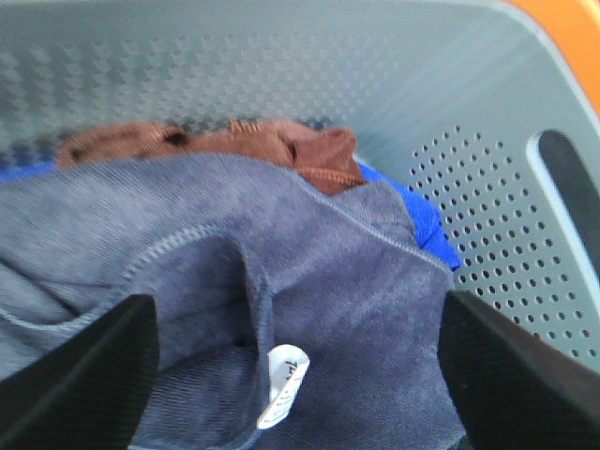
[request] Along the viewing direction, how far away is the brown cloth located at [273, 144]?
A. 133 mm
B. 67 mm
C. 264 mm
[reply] C.
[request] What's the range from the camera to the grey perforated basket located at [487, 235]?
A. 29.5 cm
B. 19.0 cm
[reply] A.
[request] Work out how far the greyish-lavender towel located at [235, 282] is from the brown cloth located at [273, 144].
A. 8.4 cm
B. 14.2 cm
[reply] A.
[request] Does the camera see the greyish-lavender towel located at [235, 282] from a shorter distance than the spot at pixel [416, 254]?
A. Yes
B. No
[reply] A.
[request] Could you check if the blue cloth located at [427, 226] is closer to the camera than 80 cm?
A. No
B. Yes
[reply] B.
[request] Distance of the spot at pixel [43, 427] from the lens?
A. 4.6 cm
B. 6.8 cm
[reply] B.
